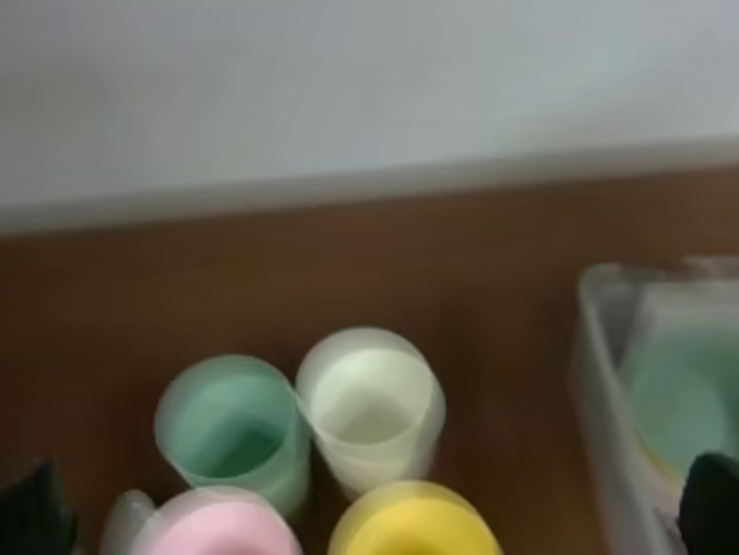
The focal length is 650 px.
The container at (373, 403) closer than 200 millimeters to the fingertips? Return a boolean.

false

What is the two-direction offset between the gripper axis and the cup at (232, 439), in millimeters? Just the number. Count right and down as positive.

-96, 207

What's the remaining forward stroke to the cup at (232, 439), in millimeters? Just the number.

246

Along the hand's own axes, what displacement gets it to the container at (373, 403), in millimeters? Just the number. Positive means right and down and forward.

-6, 185, 254

